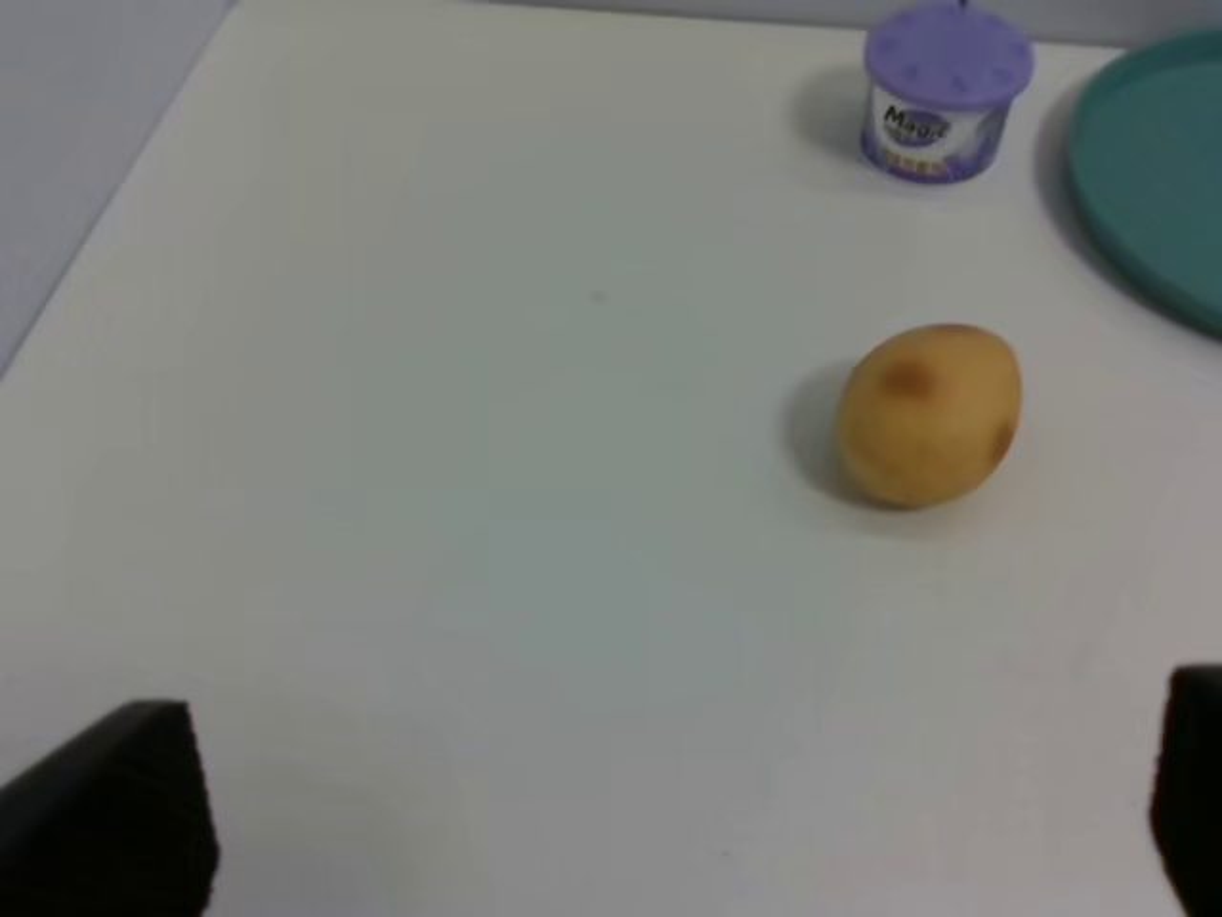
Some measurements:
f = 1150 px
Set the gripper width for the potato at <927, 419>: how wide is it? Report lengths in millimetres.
~58 millimetres
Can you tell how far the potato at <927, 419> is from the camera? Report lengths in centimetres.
~37.3 centimetres
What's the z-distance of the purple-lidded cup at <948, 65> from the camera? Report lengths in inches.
~19.4 inches
